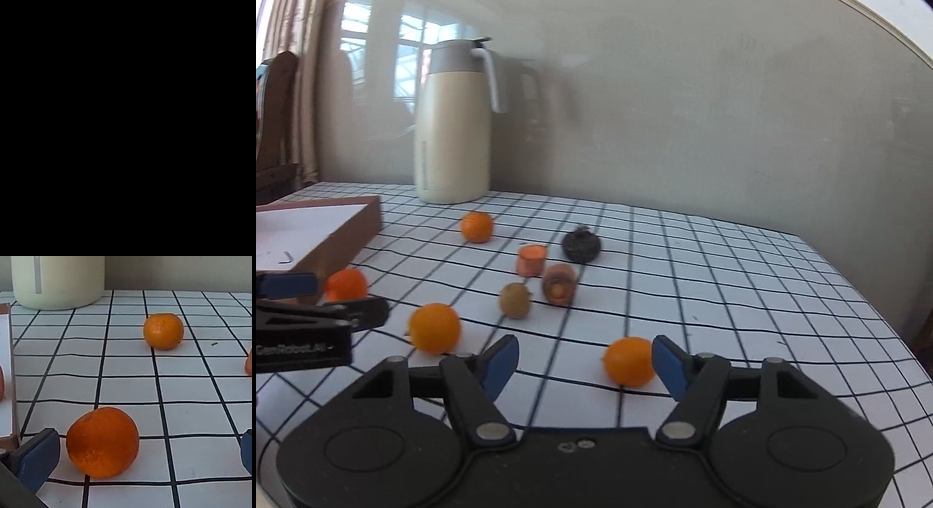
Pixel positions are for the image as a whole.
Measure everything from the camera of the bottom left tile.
Find the distance between pixel (147, 488) and the orange at pixel (102, 442). Report lengths in mm. A rough figure will do. Return JSON.
=> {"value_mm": 37}
How far is the orange at pixel (102, 442) from where the picture was taken, in mm? A rough figure will do. Return JSON.
=> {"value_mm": 169}
Could you tell me how far apart pixel (160, 429) and pixel (155, 303) really are, in mm? A rough figure will do. Return JSON.
=> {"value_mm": 284}
